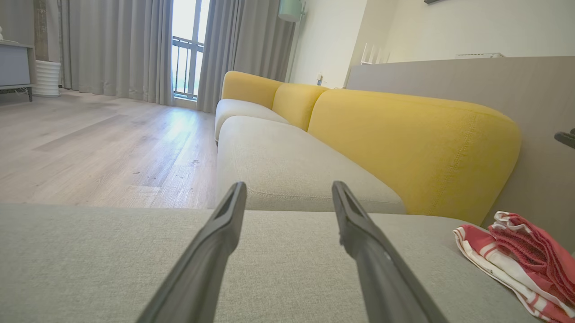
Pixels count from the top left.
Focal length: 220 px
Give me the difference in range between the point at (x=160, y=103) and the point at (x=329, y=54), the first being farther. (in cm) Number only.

98

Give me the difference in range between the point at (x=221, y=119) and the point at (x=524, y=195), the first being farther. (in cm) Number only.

97

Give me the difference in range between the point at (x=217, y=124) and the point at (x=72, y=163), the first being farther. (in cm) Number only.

58

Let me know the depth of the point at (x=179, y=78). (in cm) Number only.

323

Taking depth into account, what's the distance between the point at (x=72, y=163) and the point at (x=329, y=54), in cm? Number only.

214

